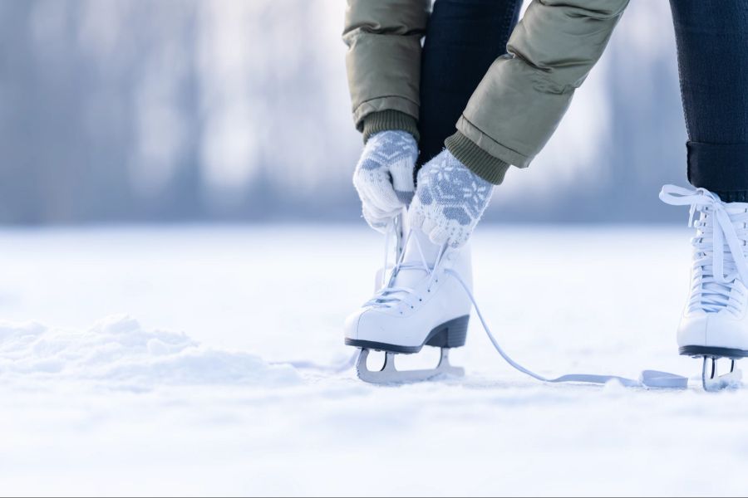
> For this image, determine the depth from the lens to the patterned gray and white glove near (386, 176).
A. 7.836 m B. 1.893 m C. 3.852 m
B. 1.893 m
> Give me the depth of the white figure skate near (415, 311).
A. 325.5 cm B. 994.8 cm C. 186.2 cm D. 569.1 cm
C. 186.2 cm
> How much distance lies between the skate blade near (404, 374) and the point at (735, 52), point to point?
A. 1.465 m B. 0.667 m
B. 0.667 m
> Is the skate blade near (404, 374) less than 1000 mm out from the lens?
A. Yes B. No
B. No
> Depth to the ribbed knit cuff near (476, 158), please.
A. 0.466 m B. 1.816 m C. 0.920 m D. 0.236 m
B. 1.816 m
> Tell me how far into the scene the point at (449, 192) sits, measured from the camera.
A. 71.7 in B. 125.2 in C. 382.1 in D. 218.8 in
A. 71.7 in
